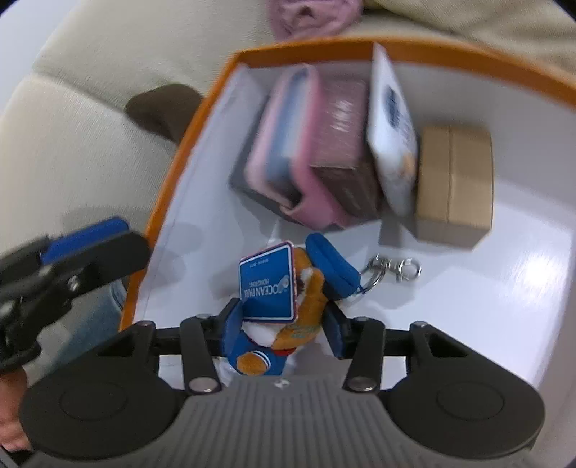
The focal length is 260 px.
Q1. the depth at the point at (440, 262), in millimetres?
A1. 161 mm

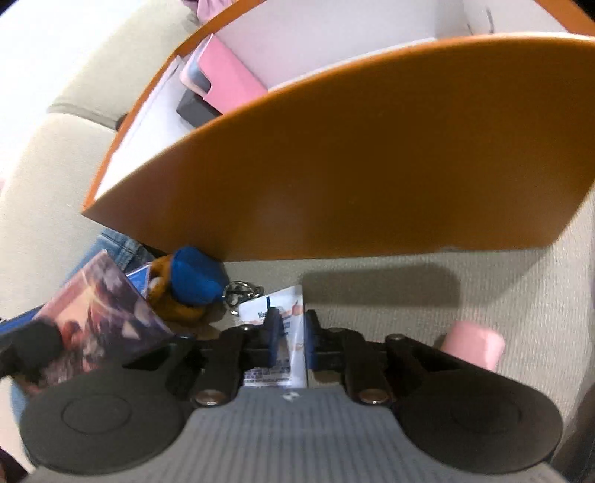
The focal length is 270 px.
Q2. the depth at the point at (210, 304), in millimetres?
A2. 220 mm

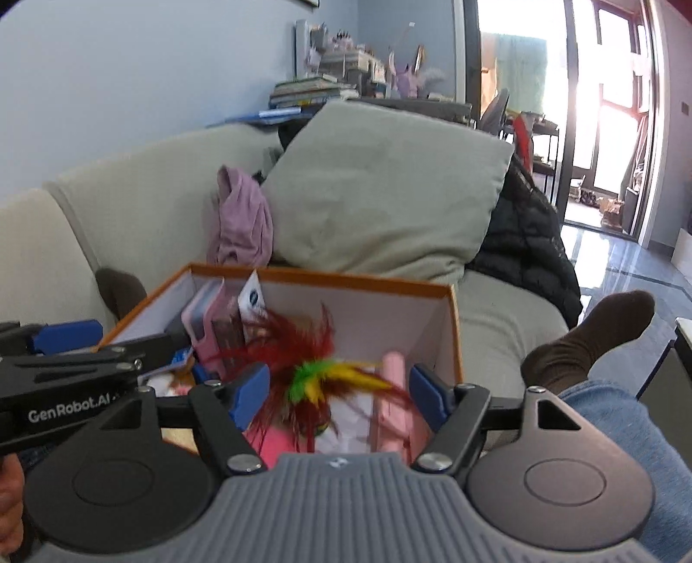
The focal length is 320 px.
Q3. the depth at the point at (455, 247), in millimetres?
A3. 476 mm

